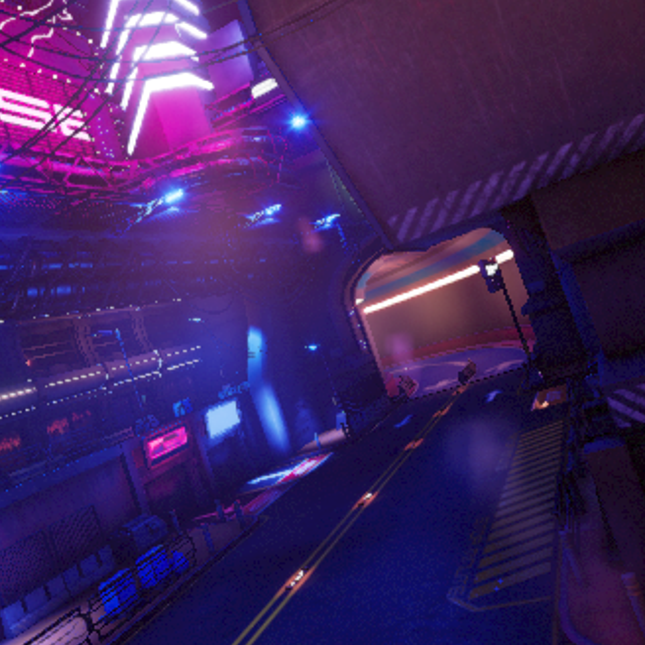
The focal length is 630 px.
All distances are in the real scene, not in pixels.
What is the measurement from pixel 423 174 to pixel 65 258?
14.8 meters

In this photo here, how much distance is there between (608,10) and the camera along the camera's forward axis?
891 centimetres

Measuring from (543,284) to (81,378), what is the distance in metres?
27.8

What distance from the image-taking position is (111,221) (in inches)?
872

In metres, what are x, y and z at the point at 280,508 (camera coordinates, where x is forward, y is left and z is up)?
(27.99, 1.76, -7.98)

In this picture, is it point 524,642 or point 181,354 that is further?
point 181,354

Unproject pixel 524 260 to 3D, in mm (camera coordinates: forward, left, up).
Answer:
(38849, -12748, 3997)

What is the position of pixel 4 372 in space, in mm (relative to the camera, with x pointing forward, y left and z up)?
(33040, 16084, -2426)

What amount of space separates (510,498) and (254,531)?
11069mm

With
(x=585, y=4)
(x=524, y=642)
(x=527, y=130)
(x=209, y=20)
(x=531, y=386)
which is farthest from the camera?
(x=209, y=20)

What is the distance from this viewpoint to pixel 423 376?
193 ft

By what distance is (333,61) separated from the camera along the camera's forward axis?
9741 mm

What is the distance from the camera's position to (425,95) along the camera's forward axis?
1008cm

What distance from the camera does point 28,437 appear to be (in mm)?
32938

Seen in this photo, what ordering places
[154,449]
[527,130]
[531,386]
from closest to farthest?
[527,130] → [154,449] → [531,386]

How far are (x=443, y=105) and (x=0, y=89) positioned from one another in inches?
1340

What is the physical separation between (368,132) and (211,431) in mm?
27666

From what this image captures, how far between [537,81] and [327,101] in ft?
11.2

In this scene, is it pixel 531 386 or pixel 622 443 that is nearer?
pixel 622 443

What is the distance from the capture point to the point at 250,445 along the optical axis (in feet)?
129

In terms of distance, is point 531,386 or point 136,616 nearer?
point 136,616

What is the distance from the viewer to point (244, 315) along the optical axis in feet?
151

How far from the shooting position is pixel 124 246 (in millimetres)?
25325
